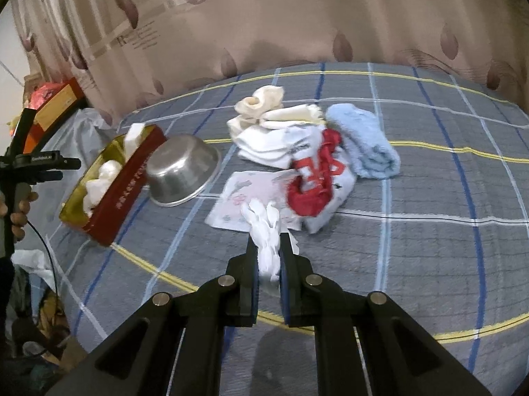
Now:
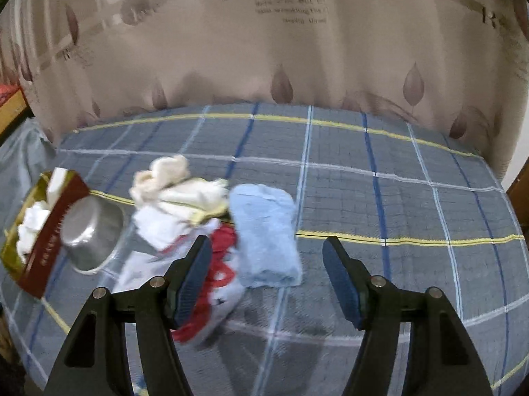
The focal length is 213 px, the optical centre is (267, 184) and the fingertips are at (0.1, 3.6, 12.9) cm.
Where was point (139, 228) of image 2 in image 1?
[241, 148]
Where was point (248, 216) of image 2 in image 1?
[348, 121]
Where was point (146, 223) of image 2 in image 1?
[250, 141]
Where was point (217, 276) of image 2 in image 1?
[331, 167]
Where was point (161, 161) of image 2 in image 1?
[264, 88]
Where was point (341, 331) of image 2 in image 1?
[440, 211]
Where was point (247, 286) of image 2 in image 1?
[357, 174]
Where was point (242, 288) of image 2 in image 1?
[352, 179]
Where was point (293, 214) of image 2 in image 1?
[380, 126]
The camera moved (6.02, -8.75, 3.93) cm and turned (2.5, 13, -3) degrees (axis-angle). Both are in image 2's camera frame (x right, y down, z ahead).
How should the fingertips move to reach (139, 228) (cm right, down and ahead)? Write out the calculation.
Match in image 1: (241, 148)
Lens distortion: too large to triangulate
Depth ≈ 21.2 cm
Right of the camera ≈ -14.9 cm
Down from the camera ≈ 5.1 cm
Offset = (right, down, depth) - fingertips = (-14.9, 5.1, 21.2) - (0.1, 3.6, 12.9) = (-15.0, 1.5, 8.3) cm
Is that point where the fingertips would close? no
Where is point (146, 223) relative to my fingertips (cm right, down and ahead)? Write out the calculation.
Match in image 1: (250, 141)
Lens distortion: too large to triangulate
Depth ≈ 20.8 cm
Right of the camera ≈ -13.5 cm
Down from the camera ≈ 4.4 cm
Offset = (right, down, depth) - fingertips = (-13.5, 4.4, 20.8) - (0.1, 3.6, 12.9) = (-13.6, 0.8, 7.9) cm
Is that point where the fingertips would close? no
